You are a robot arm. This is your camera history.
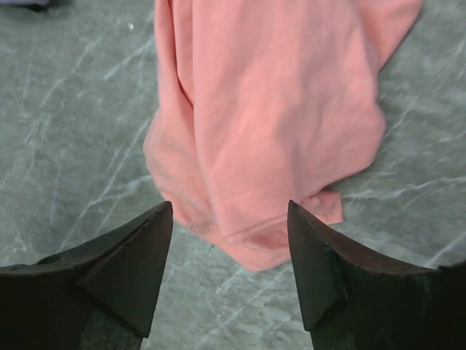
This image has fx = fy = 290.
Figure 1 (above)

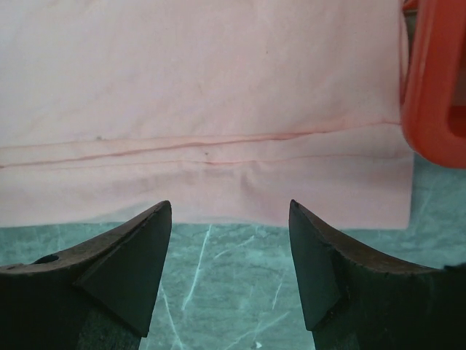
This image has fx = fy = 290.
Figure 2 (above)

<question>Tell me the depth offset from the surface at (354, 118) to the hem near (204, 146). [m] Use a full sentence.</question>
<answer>The depth gap between the surface at (354, 118) and the farther hem near (204, 146) is 0.033 metres.</answer>
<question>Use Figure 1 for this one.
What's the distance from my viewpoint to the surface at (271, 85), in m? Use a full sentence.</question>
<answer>Looking through the camera, the surface at (271, 85) is about 0.200 metres away.</answer>
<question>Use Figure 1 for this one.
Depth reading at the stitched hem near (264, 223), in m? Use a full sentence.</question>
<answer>Along the camera's viewing axis, the stitched hem near (264, 223) is 0.212 metres out.</answer>
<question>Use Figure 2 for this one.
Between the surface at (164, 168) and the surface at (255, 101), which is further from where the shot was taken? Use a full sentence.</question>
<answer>Of the surface at (255, 101) and the surface at (164, 168), the more remote from the camera is the surface at (164, 168).</answer>
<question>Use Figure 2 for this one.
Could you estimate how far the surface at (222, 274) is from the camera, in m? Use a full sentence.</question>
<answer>Looking through the camera, the surface at (222, 274) is about 0.263 metres away.</answer>
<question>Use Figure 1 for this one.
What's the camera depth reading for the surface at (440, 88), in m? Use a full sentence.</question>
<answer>From where the picture was taken, the surface at (440, 88) is about 0.234 metres away.</answer>
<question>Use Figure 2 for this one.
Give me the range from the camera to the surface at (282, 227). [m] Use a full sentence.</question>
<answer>From the lens, the surface at (282, 227) is about 0.233 metres away.</answer>
